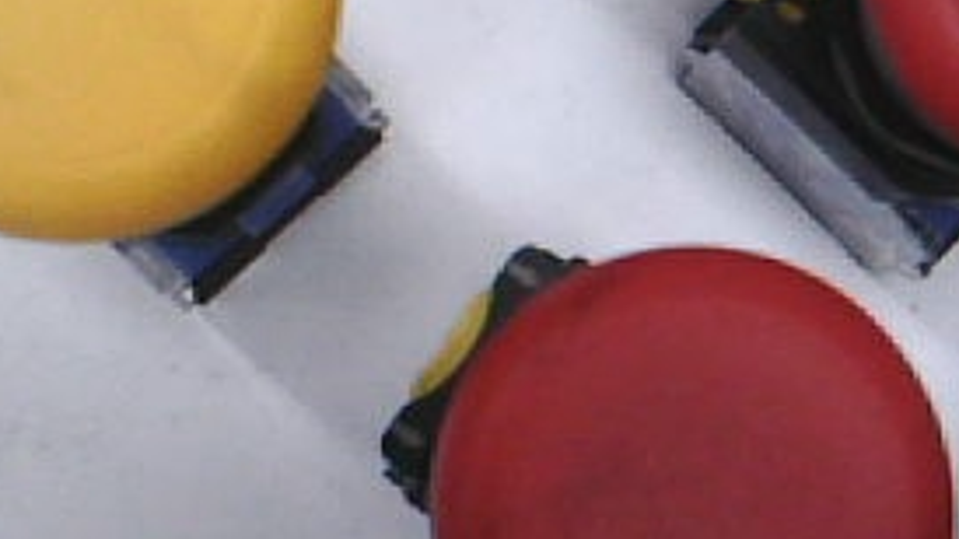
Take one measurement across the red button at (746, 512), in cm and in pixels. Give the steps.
Physical size ≈ 3.7 cm
Opposite edges: (432, 512), (950, 512)
Apparent size = 950 - 432 = 518 px
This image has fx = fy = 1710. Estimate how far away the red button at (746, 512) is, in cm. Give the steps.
Depth = focal length × physical size / apparent size = 1710 × 3.7 / 518 = 12.2 cm
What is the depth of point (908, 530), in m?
0.123
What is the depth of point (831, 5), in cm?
16.1
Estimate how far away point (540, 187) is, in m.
0.198
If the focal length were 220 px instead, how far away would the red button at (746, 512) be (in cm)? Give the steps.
Depth = focal length × physical size / apparent size = 220 × 3.7 / 518 = 1.6 cm
